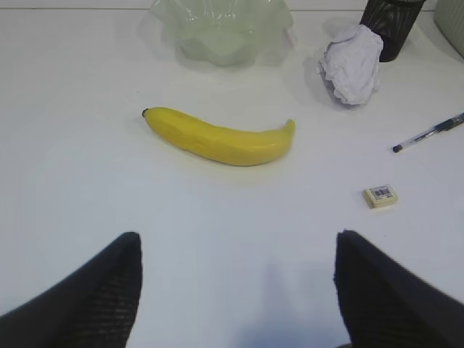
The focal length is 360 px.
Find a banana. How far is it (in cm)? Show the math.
Pixel: (226, 145)
Endpoints: (155, 132), (290, 145)
Apparent span = sqrt((290 - 155)^2 + (145 - 132)^2) = 136 px
Physical span: about 16.8 cm
Distance = focal length * physical span / apparent span = 360 * 16.8 / 136 = 44.5 cm
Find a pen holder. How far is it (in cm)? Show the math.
Pixel: (390, 18)
Endpoints: (364, 11), (408, 33)
Apparent span = sqrt((408 - 364)^2 + (33 - 11)^2) = 49 px
Physical span: about 7.7 cm
Distance = focal length * physical span / apparent span = 360 * 7.7 / 49 = 56.6 cm
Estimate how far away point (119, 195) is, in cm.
39.7
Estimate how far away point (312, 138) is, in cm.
47.7
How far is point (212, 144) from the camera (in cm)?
41.4
